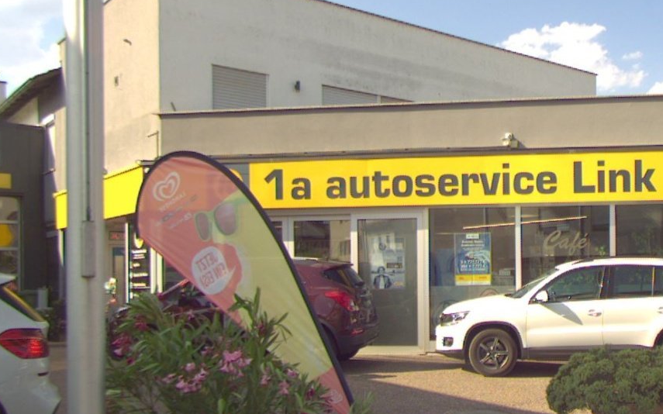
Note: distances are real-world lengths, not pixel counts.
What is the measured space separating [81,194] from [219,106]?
12.4m

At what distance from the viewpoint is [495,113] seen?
12887 mm

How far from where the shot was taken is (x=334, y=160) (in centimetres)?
1335

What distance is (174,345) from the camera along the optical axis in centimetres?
323

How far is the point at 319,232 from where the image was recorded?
22499mm

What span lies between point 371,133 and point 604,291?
5.06 m

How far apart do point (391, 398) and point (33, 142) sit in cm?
1544

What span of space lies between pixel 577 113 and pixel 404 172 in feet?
10.00

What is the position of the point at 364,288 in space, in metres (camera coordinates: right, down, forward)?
(0.50, 1.17, 11.50)

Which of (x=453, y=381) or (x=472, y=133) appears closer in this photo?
(x=453, y=381)

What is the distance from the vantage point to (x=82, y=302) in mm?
3017

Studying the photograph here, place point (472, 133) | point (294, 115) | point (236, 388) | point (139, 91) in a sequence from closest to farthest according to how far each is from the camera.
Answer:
point (236, 388), point (472, 133), point (294, 115), point (139, 91)

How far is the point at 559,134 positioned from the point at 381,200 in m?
3.18

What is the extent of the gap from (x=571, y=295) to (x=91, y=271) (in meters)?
8.41

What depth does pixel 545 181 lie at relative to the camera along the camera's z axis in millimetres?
12356

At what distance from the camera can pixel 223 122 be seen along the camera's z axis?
1417 centimetres

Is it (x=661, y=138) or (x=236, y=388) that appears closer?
(x=236, y=388)

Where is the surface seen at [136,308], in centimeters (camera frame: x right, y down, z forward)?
(-89, 46, 372)

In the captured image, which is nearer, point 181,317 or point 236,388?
point 181,317

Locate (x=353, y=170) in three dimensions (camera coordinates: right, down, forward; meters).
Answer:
(0.39, -0.58, 13.26)

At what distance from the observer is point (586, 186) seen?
480 inches

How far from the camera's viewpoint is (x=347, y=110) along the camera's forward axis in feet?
44.5

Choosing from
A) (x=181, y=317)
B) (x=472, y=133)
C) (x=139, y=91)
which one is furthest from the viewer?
(x=139, y=91)
